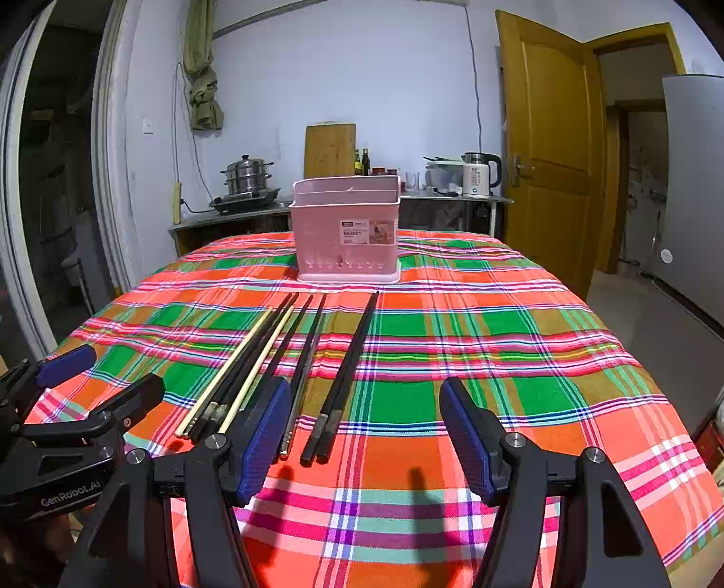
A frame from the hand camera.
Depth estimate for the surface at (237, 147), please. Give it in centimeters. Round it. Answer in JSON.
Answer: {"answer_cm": 163}
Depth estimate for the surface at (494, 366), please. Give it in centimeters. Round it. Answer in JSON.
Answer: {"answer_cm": 22}
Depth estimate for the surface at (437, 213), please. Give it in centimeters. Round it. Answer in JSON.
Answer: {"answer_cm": 169}
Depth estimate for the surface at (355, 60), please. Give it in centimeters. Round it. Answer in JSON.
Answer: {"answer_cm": 141}
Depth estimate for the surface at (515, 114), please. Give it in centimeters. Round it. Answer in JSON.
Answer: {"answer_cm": 123}
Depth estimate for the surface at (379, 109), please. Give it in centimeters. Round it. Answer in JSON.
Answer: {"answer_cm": 156}
